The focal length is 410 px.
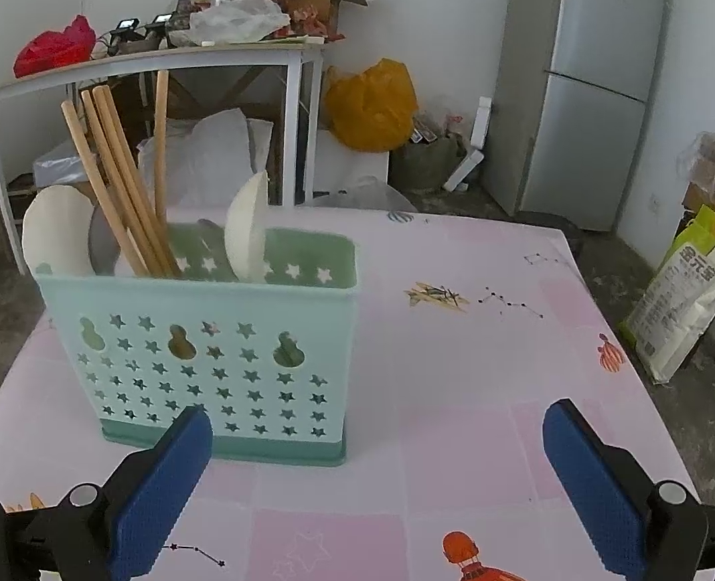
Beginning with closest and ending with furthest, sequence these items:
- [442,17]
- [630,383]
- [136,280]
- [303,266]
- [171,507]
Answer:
[171,507]
[136,280]
[303,266]
[630,383]
[442,17]

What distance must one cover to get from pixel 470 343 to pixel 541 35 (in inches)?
69.70

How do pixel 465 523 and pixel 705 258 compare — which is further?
pixel 705 258

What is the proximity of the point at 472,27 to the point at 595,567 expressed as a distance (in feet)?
7.683

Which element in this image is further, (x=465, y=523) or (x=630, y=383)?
(x=630, y=383)

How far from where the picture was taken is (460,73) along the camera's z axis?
1.979 metres

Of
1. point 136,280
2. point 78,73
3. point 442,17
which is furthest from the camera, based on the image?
point 442,17

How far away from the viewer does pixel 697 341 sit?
989 millimetres

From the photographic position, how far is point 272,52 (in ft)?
2.851

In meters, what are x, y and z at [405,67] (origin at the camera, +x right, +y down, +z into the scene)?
(0.221, -1.076, 1.774)

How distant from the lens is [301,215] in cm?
60.0

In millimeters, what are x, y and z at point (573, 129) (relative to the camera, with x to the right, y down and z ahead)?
(972, -736, 1588)

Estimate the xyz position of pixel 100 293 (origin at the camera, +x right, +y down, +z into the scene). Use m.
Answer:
(-0.136, 0.001, 0.188)

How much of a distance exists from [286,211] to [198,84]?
5.460 feet

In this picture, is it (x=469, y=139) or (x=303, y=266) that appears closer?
(x=303, y=266)

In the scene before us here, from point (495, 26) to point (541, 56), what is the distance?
520 millimetres

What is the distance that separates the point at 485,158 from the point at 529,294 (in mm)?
1917

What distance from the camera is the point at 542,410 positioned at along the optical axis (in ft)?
1.045

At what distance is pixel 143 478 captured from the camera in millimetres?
71

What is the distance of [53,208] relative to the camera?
19.6cm

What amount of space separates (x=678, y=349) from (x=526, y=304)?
35.45 inches

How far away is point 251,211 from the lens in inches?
7.11

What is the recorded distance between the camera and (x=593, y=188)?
1.751m
